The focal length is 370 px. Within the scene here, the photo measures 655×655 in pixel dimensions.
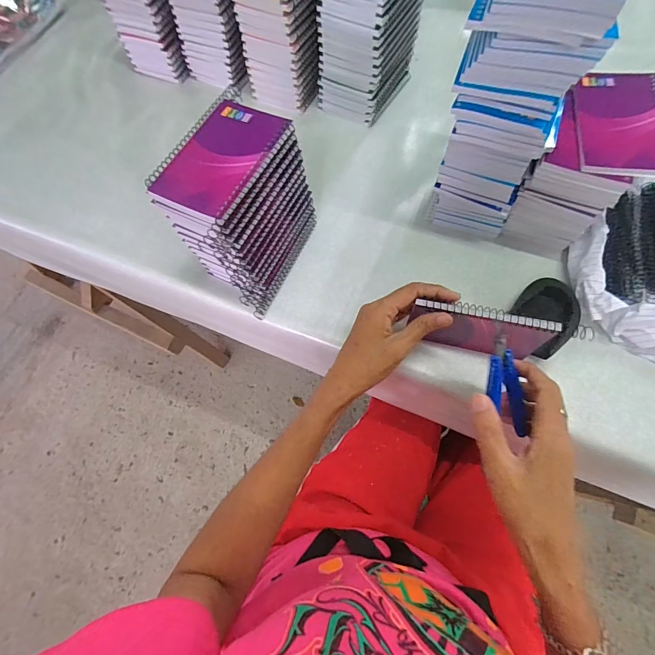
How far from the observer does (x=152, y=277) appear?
477 mm

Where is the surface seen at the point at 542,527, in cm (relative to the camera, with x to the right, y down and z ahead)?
(15.5, 14.5, 26.8)

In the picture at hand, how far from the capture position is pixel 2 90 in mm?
602

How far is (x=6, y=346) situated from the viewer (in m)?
1.224

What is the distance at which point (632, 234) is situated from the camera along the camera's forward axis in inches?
17.09

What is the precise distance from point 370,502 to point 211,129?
483 mm

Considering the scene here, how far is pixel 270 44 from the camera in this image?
491 mm

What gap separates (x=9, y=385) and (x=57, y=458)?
1.001 ft

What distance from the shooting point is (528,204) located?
1.359 ft

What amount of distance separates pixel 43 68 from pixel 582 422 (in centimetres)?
94.9

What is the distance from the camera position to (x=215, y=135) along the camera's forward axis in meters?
0.356

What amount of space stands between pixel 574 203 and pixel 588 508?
994mm

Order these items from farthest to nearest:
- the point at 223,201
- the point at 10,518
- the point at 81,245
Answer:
the point at 10,518 > the point at 81,245 > the point at 223,201

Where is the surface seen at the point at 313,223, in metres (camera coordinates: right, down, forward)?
(-0.018, -0.133, 0.476)

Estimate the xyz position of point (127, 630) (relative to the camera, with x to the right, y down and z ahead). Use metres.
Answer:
(-0.127, 0.193, 0.236)

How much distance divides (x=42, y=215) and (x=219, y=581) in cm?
51.9

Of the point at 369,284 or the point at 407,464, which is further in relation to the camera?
the point at 407,464

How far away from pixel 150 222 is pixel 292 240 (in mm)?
217

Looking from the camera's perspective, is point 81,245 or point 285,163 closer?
point 285,163

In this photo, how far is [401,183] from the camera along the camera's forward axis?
50.6 centimetres

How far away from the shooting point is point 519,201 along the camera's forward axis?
16.41 inches

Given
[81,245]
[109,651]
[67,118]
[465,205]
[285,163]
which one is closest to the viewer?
[109,651]

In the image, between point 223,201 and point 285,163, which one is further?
point 285,163
